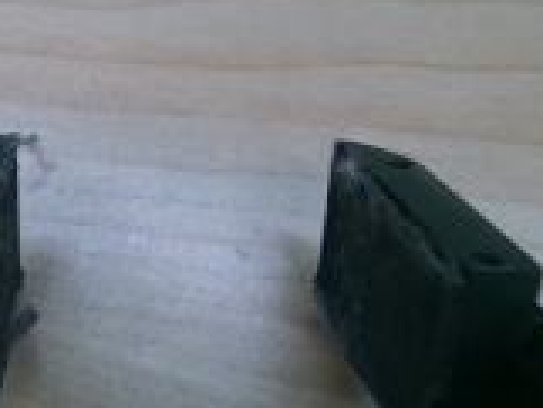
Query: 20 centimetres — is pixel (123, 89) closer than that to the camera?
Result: Yes
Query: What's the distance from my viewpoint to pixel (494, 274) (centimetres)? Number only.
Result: 7.2
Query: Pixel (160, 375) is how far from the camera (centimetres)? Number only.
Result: 10.3
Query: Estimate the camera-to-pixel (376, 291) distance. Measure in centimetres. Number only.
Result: 8.8
